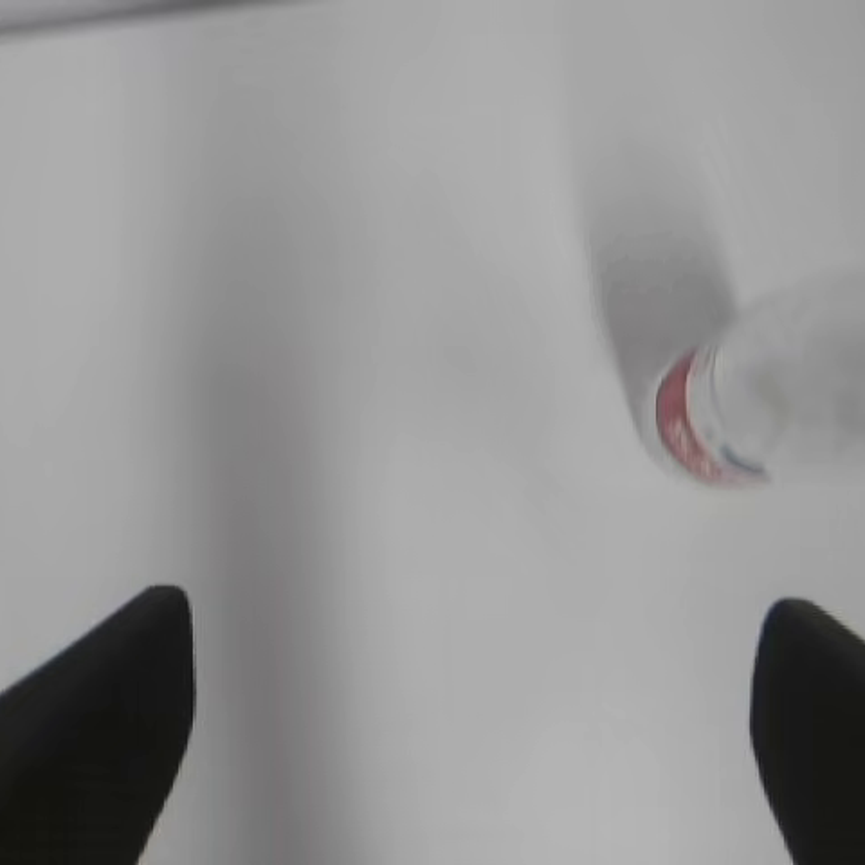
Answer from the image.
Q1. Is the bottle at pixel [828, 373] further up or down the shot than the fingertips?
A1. In the shot, the bottle at pixel [828, 373] appears further up.

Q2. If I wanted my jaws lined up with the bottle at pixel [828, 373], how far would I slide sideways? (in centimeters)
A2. Seen from the wrist camera, the bottle at pixel [828, 373] is offset from the fingertips by 10.0 cm to the right.

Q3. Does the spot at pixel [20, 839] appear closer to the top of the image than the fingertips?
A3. No.

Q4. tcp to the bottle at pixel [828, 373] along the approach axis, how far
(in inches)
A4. In the pointing direction, the distance still to close between the jaws and the bottle at pixel [828, 373] is 5.5 in.

